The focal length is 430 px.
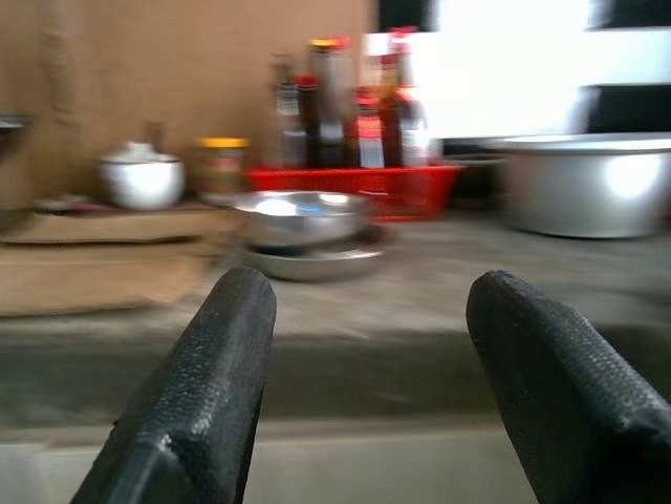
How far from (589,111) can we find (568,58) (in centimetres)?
11.3

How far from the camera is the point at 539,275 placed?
399 mm

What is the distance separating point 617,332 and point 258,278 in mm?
322

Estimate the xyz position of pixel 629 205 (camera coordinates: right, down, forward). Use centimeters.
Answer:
(35.7, -5.0, 51.2)

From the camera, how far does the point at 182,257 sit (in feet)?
1.544

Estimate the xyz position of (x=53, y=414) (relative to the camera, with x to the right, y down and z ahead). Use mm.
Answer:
(-216, 128, 327)

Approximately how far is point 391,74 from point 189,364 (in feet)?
2.299

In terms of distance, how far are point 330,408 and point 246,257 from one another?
21.3 cm

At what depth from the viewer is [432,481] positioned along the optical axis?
0.354 metres

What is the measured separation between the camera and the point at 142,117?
79.8cm

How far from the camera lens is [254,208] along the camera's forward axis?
1.506 feet

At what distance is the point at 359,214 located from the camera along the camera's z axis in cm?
41.7

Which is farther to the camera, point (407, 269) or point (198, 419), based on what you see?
point (407, 269)

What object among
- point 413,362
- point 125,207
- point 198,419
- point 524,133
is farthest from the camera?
point 524,133

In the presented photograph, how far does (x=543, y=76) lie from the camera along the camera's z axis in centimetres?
82.1

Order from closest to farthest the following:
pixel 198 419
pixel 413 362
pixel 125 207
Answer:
pixel 198 419, pixel 413 362, pixel 125 207

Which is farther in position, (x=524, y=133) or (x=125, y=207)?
(x=524, y=133)

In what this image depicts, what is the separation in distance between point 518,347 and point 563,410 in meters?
0.016

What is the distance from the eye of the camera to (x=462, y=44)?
80.2 cm

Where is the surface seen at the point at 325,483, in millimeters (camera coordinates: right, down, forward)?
(-8, 196, 352)

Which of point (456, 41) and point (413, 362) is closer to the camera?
point (413, 362)

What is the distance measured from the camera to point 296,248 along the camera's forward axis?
40.6 cm
